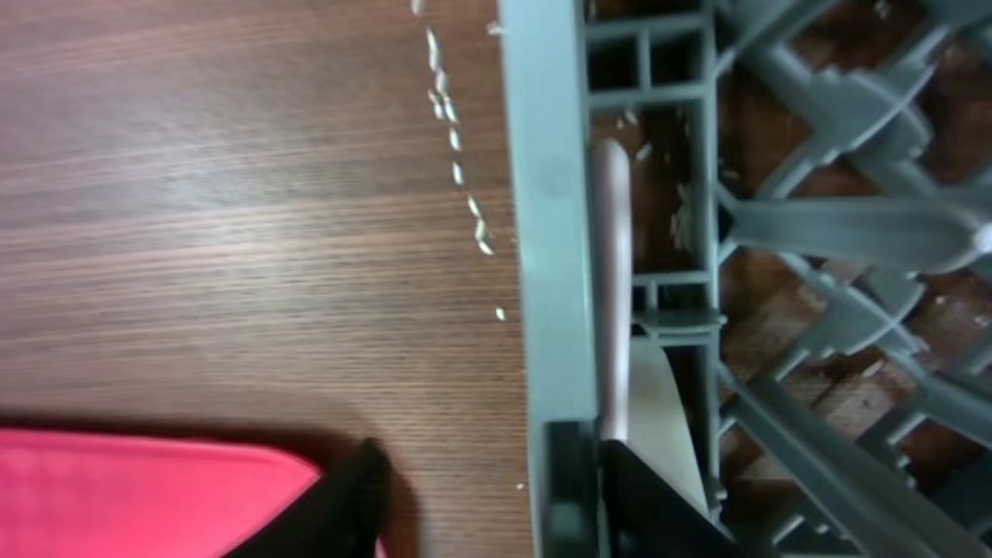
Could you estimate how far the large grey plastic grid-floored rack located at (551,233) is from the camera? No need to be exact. 75 mm.
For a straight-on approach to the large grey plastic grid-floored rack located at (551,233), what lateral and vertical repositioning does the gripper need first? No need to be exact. 9 mm right and 46 mm up in the end effector's frame.
